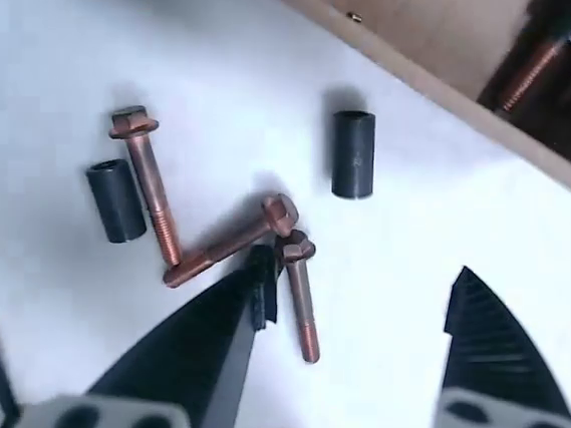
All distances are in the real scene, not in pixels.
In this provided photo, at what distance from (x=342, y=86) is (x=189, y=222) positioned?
92mm

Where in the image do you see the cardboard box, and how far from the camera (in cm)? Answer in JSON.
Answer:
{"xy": [407, 28], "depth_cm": 17.1}

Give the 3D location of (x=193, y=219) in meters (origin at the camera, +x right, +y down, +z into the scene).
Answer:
(-0.043, 0.002, 0.211)

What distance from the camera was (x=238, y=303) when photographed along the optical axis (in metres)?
0.117

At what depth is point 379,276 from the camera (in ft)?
0.712

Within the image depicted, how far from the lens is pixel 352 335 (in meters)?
0.232

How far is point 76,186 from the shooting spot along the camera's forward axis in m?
0.209

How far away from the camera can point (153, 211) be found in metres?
0.200

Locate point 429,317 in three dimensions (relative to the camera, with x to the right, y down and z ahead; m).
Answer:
(0.072, 0.052, 0.224)

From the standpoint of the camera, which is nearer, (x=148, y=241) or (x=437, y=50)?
(x=437, y=50)

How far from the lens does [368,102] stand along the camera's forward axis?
18.5 cm

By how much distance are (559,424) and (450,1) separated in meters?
0.149

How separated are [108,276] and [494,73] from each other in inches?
7.72

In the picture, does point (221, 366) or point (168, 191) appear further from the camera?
point (168, 191)

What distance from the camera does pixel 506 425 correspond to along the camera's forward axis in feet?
0.243

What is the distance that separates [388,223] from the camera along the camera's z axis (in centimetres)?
20.6

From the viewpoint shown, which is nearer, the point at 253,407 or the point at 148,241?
the point at 148,241

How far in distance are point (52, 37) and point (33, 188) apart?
2.67 inches
